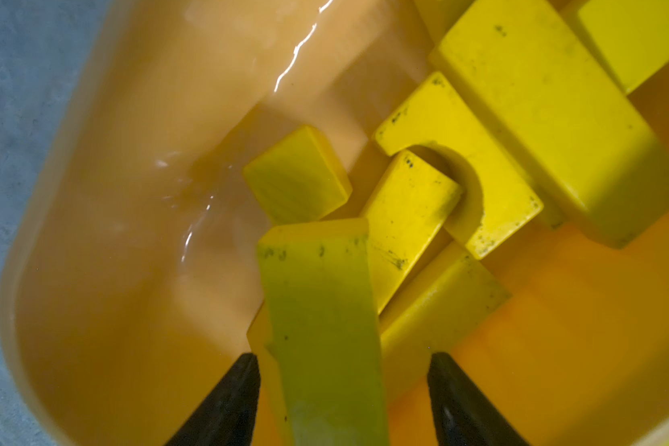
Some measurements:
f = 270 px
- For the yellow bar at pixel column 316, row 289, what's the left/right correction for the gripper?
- 0.3 inches left
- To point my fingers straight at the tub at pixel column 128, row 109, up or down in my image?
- up
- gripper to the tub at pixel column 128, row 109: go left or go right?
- left
